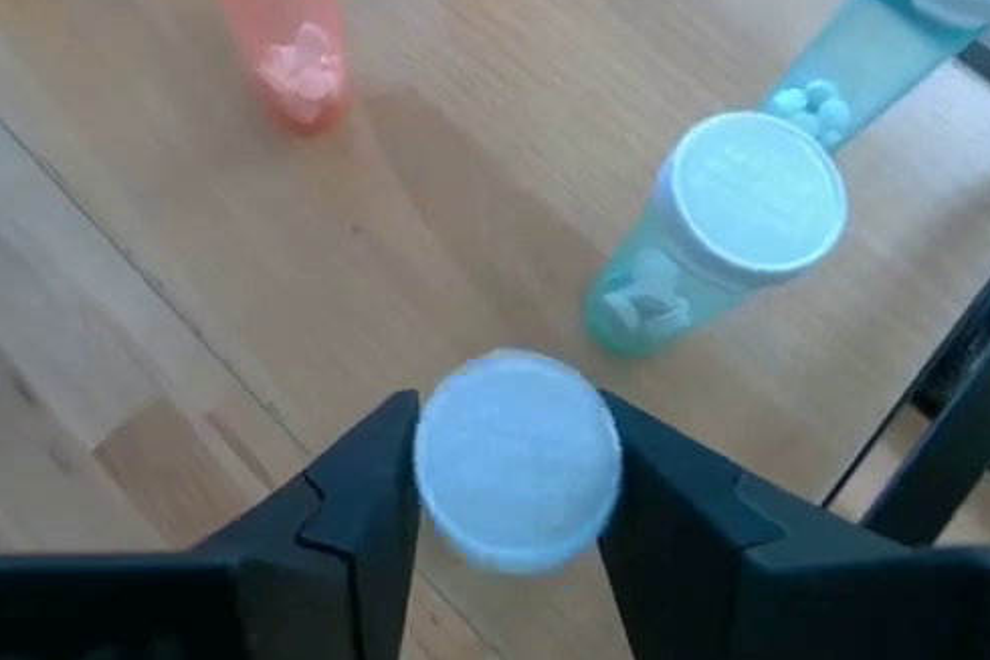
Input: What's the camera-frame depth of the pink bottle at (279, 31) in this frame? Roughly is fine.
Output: Roughly 5 in.
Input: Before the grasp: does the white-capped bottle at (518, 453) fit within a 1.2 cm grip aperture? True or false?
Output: false
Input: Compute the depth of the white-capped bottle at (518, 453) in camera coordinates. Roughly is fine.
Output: 3 in from the camera.
